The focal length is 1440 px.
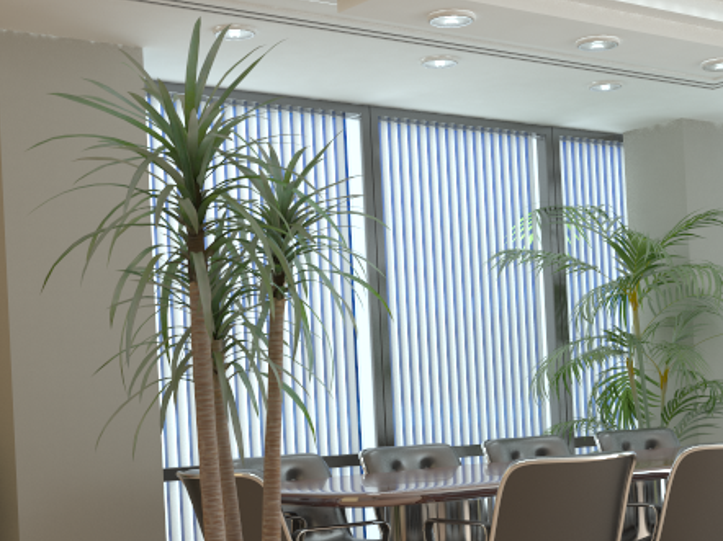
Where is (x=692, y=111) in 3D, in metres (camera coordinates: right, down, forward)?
(2.34, -1.12, 10.13)

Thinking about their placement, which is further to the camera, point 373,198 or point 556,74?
point 373,198

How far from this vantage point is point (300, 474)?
7307mm

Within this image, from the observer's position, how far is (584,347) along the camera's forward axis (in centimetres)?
1058

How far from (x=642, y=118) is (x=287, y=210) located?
6941mm

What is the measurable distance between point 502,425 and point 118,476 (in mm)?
3384

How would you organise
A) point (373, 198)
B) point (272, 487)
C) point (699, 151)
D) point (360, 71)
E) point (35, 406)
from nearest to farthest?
point (272, 487) → point (35, 406) → point (360, 71) → point (373, 198) → point (699, 151)

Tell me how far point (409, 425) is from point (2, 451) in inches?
121

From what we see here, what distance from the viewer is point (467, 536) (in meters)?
6.22

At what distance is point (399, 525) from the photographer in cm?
629

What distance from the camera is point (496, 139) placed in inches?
406

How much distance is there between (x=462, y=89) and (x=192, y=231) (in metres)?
5.72

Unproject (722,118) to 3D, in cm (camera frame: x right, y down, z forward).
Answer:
(262, -111, 1040)

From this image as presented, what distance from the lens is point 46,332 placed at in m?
7.42

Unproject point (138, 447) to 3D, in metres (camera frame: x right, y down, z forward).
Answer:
(-1.16, 0.93, 7.63)

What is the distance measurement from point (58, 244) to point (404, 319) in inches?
113

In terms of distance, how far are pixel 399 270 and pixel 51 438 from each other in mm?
3058

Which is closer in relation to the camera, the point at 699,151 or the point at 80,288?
the point at 80,288

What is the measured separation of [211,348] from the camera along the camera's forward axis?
3809 millimetres

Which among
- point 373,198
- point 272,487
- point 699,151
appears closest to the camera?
point 272,487

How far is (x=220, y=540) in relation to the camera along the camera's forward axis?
11.8 feet

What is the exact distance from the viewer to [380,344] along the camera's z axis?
9.40 m

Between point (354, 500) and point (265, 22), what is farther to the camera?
point (265, 22)
